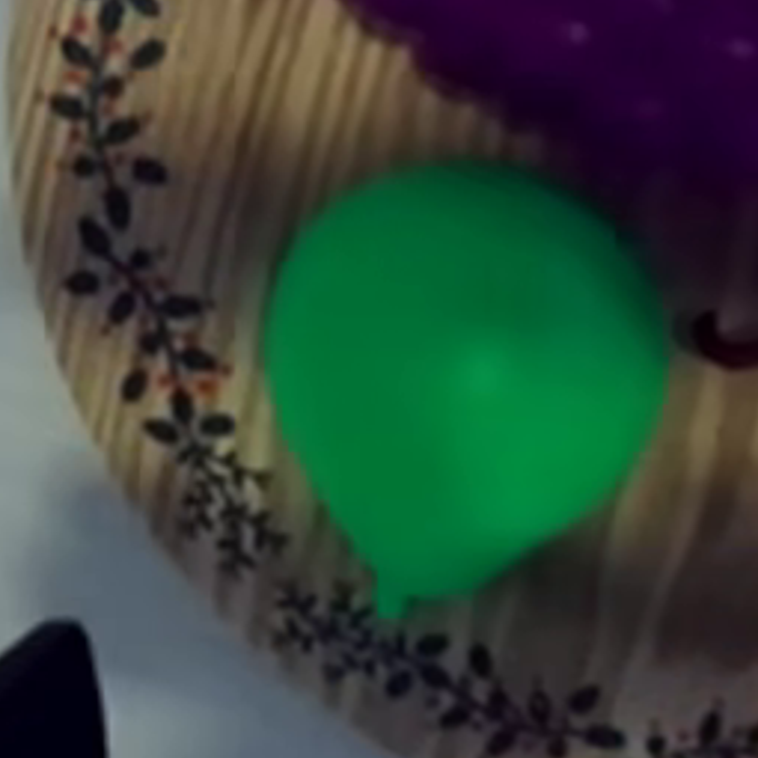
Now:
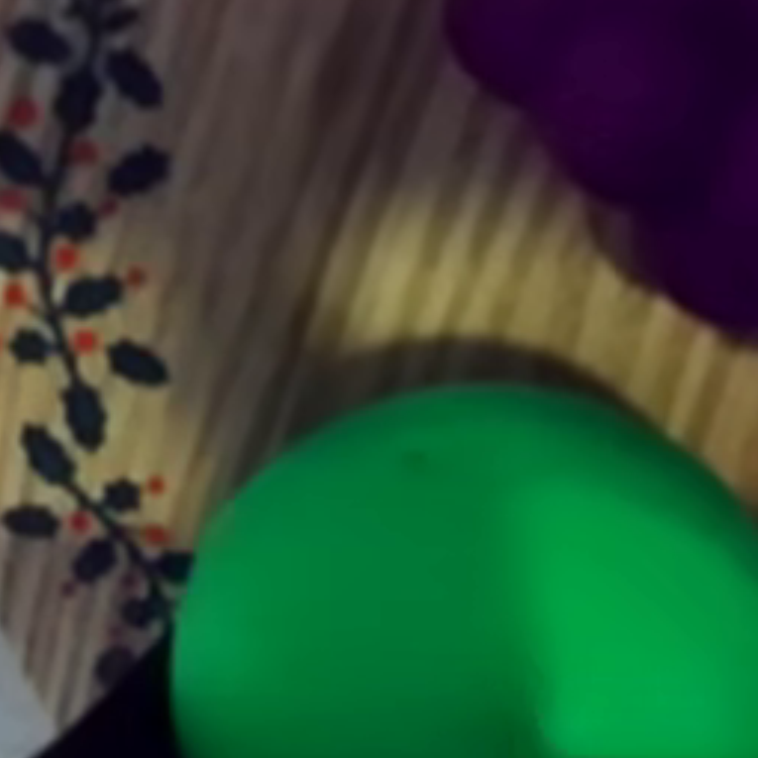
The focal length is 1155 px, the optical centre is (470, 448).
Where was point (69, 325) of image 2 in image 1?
[108, 151]
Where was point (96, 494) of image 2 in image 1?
[124, 261]
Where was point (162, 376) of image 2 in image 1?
[164, 179]
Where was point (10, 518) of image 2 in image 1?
[69, 283]
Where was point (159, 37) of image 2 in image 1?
out of view
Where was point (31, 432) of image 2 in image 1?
[84, 223]
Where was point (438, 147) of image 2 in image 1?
[321, 27]
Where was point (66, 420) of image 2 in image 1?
[106, 213]
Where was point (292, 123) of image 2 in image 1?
[235, 20]
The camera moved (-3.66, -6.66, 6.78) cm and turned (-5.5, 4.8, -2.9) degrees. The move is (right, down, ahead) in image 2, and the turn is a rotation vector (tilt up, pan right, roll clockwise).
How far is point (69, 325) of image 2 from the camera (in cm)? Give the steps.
Same point in image 1: (108, 151)
Lens distortion: too large to triangulate
Depth by eye ≈ 12.9 cm
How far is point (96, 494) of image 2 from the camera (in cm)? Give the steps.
Same point in image 1: (124, 261)
Lens distortion: too large to triangulate
Depth by eye ≈ 13.7 cm
